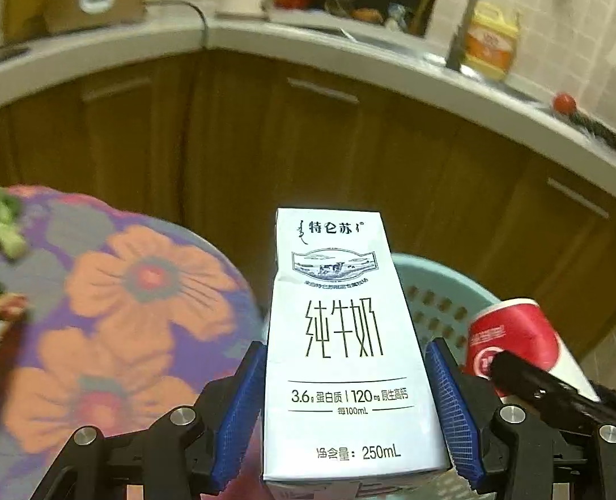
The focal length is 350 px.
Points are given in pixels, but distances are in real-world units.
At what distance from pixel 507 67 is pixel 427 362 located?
105.8 cm

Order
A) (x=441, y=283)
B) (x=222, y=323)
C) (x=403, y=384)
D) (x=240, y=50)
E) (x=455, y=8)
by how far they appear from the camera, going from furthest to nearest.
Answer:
(x=455, y=8) → (x=240, y=50) → (x=441, y=283) → (x=222, y=323) → (x=403, y=384)

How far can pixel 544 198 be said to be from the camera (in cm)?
50.2

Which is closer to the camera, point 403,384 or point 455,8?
point 403,384

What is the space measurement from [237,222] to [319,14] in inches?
31.62

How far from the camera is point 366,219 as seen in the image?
0.571 feet

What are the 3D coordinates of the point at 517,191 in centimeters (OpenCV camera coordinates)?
(36.1, -10.6, 52.2)

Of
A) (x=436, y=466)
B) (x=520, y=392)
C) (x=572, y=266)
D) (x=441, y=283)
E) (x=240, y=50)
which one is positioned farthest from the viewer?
(x=240, y=50)

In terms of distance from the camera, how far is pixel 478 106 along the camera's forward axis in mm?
473

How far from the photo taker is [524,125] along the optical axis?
1.478 ft

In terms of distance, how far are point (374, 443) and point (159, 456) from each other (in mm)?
59

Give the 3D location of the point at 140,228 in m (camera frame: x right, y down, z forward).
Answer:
(-0.126, -0.017, 0.241)

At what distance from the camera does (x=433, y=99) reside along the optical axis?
50.4 cm

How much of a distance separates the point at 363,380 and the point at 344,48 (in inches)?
22.49

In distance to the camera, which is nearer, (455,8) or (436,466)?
(436,466)

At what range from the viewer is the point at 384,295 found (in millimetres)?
135

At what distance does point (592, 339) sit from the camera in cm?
57.3

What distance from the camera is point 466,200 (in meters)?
0.58

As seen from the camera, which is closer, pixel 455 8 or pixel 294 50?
pixel 294 50

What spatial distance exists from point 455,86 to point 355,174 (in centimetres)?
25.7

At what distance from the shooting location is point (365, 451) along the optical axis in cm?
8.6

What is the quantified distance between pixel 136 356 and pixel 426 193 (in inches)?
22.24

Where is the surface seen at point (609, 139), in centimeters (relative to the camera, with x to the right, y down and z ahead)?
(74.6, -29.4, 60.0)
